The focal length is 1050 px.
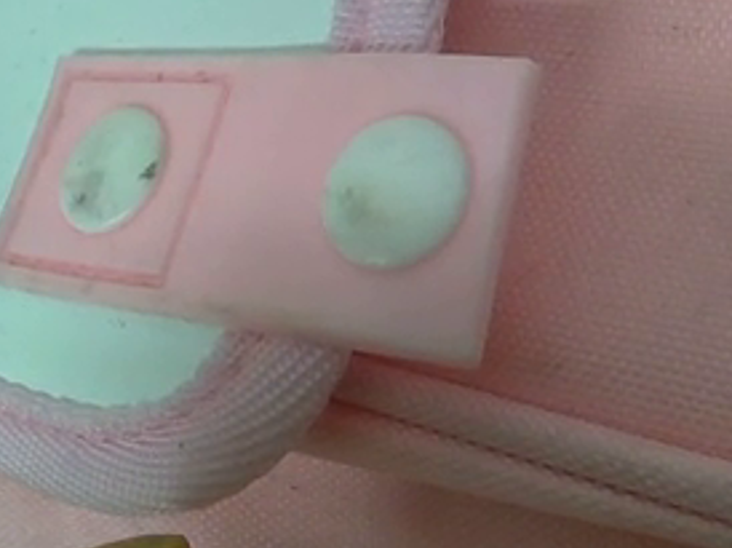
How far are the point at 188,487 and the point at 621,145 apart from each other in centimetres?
4.3

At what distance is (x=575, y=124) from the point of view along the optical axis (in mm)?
84

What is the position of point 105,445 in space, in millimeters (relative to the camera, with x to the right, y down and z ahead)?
(-20, 13, 86)

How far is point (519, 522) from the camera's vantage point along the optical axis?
0.096 m

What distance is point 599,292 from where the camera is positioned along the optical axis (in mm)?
84

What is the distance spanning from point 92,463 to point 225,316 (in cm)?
1.7

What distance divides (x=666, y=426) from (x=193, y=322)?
3.8 centimetres

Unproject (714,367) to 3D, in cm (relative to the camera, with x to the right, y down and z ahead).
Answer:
(2.7, 0.7, 8.0)

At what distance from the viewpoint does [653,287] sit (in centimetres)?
8.2

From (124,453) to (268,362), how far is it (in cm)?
1.4

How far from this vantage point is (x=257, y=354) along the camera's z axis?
0.082 m

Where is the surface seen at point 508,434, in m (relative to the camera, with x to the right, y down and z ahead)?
(0.011, 0.012, 0.082)

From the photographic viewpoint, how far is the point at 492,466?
82 mm

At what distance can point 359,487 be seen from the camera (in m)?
0.103

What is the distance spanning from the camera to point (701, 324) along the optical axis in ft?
0.264

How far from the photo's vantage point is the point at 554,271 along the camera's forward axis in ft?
0.281
